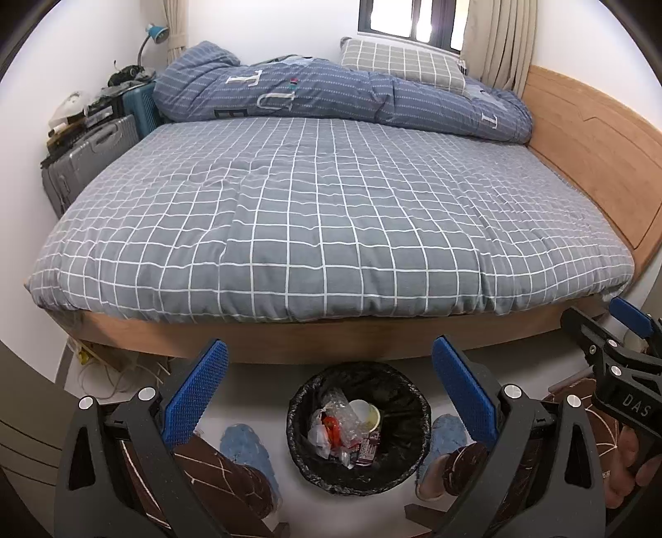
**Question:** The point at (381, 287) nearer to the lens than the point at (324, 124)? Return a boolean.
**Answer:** true

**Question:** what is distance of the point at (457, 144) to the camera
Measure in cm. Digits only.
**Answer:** 84.6

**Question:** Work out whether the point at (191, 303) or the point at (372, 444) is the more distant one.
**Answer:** point at (372, 444)

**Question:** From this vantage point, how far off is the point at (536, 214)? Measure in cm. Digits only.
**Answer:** 48.5

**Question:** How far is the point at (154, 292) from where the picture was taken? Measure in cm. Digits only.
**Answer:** 30.4

